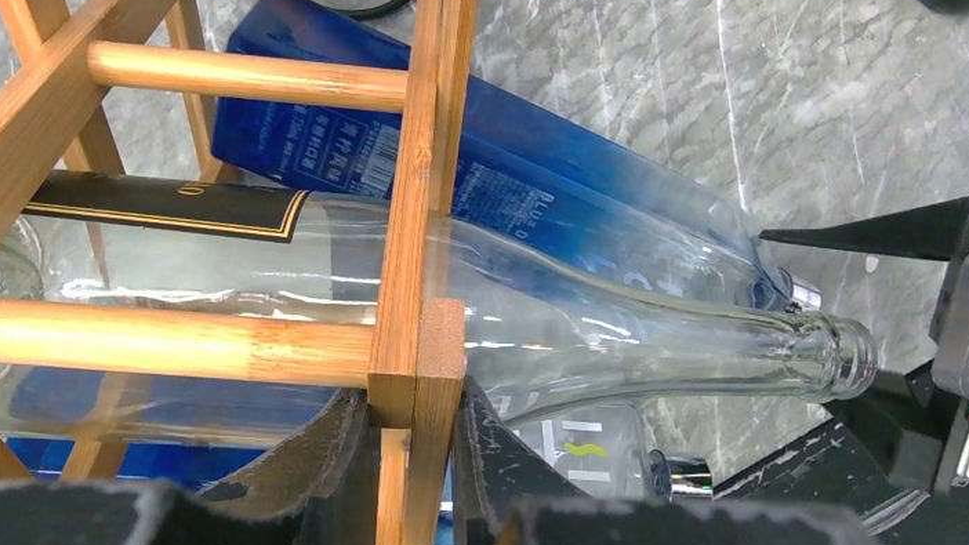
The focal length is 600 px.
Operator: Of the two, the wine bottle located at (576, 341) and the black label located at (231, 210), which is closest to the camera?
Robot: The black label is the nearer one.
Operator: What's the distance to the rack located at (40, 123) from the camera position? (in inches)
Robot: I'd say 6.3 inches.
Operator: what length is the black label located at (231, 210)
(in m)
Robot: Maybe 0.071 metres.
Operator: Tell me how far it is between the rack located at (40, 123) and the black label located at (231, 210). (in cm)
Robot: Roughly 5.5 centimetres.
